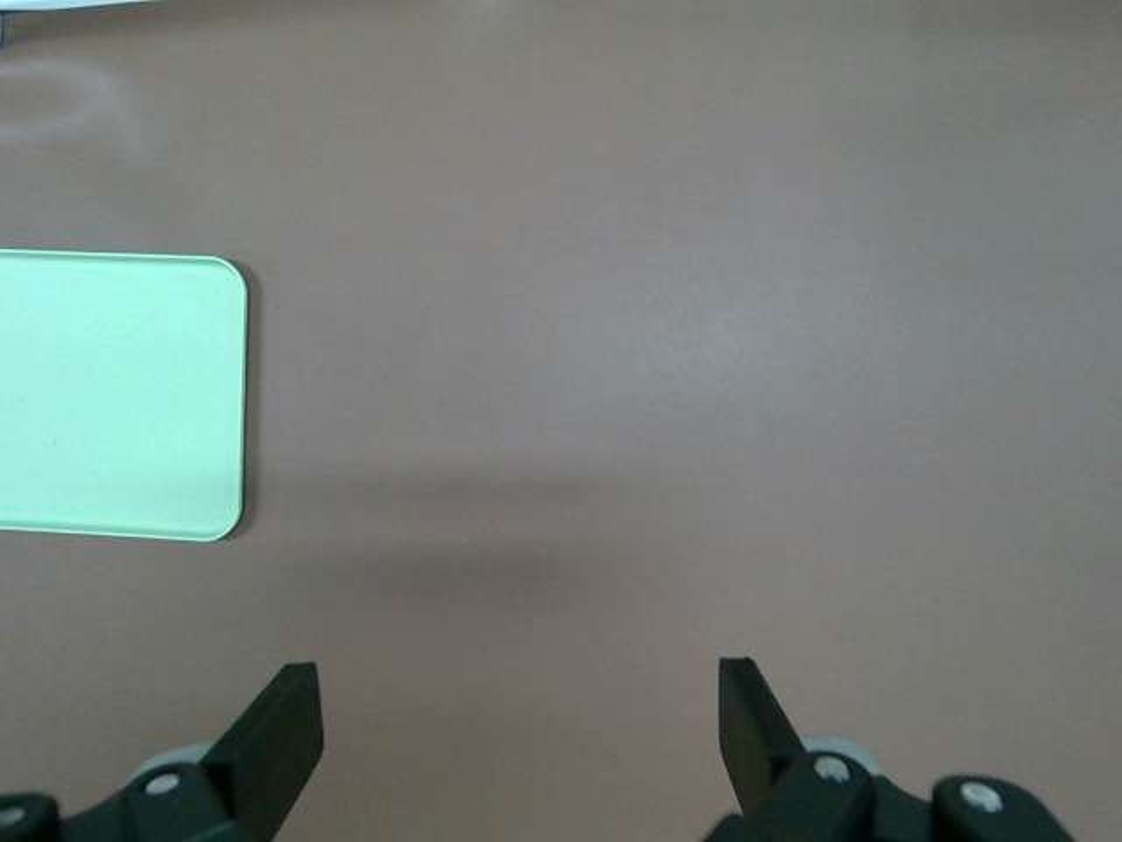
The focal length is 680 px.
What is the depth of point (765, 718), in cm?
12.0
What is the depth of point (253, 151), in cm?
62.5
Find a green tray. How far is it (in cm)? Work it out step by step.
Location: (123, 346)
Edge pixels: (117, 534), (124, 255)
Size in pixels = sqrt((124 - 117)^2 + (534 - 255)^2) = 279 px
Real size: about 26.4 cm
Depth = focal length * real size / size in pixels = 680 * 26.4 / 279 = 64.3 cm
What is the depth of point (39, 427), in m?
0.643
